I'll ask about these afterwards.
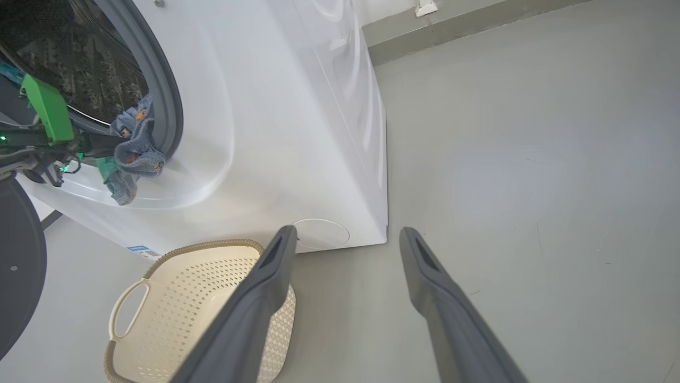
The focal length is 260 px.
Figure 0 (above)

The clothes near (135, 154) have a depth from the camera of 12.3 inches.
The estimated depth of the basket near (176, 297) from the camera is 19.6 inches.
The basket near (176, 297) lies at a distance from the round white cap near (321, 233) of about 12.8 inches.
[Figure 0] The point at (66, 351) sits 24.1 inches from the camera.
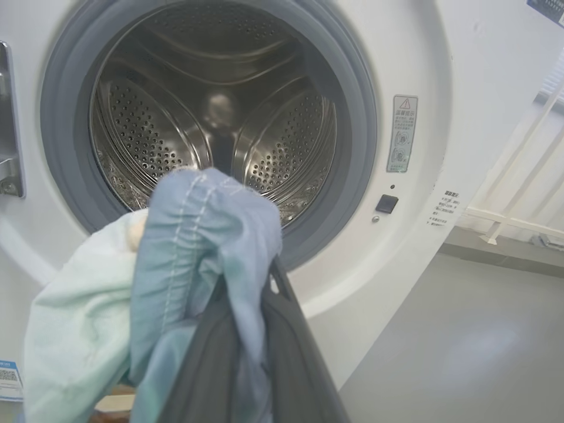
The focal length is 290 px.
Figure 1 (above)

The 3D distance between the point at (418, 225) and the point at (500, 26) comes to 8.2 inches.
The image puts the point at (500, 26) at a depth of 9.8 inches.
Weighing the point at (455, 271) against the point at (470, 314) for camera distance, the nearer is the point at (470, 314).
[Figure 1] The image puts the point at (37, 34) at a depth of 7.9 inches.
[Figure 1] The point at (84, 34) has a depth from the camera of 8.2 inches.
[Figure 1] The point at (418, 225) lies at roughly 14.0 inches from the camera.
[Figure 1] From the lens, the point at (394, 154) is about 12.5 inches away.
